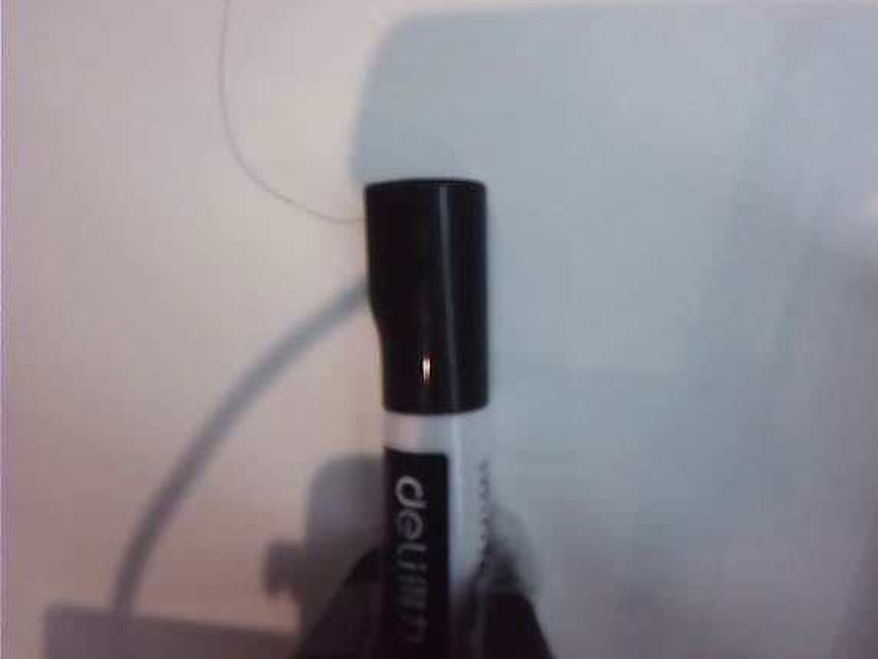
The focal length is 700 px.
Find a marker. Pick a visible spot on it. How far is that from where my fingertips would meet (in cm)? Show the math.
Where the fingertips would meet: at (434, 560), depth ≈ 9.6 cm
Marker: at (427, 266), depth ≈ 9.2 cm
Forward = object depth − fingertip depth = 9.2 − 9.6 = -0.4 cm
Right of the fingertips ≈ -0.1 cm
Down from the fingertips ≈ -4.0 cm
Total distance = √(forward² + right² + down²) = √((-0.4)² + (-0.1)² + (-4.0)²) = 4.0 cm
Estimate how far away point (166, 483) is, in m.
0.116
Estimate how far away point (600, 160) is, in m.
0.102
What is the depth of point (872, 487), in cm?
9.8
